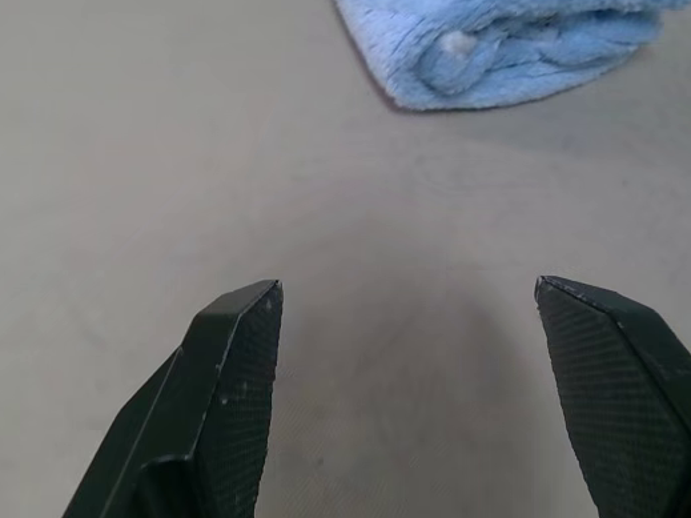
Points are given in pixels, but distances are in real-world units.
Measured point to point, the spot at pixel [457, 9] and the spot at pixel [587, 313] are 0.132 metres apart.
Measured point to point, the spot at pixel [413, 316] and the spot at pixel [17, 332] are 0.110 metres apart.
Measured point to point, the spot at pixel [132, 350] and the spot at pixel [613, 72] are 0.233 metres apart.
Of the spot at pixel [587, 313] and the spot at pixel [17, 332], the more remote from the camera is the spot at pixel [17, 332].
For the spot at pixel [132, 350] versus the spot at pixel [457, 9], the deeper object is the spot at pixel [457, 9].
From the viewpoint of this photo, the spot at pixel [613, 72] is 0.237 metres away.
